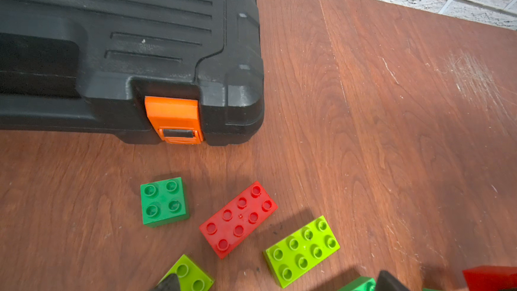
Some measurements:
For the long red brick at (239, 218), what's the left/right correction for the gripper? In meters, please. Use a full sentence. The lateral move that lines the hand up with the long red brick at (239, 218) is 0.036 m left.
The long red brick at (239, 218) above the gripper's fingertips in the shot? Yes.
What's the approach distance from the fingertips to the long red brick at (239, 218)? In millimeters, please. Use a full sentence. The approach-axis offset between the TCP and the long red brick at (239, 218) is 75 mm.
